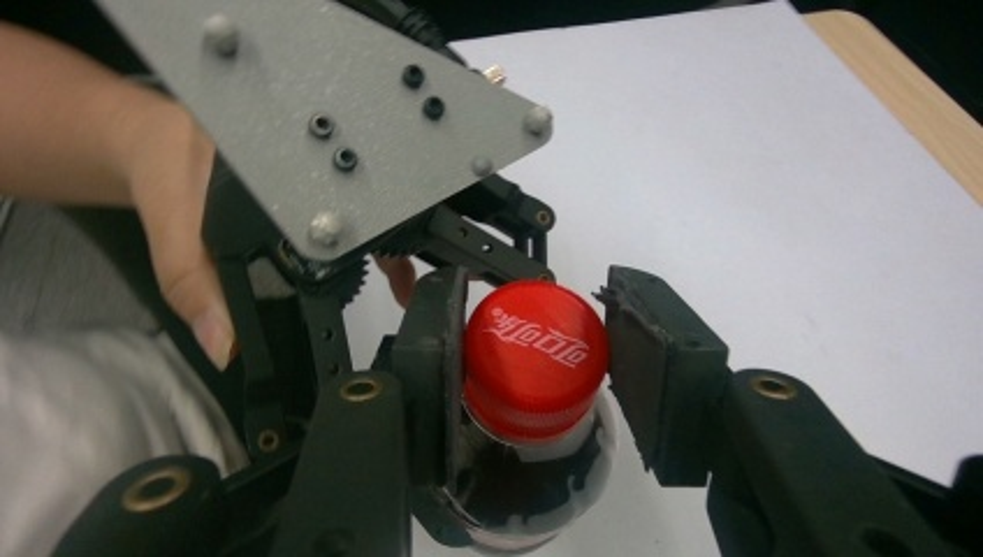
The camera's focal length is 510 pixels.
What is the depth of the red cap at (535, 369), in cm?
11.6
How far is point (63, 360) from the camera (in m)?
0.302
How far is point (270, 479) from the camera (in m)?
0.066
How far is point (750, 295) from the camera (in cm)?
33.6
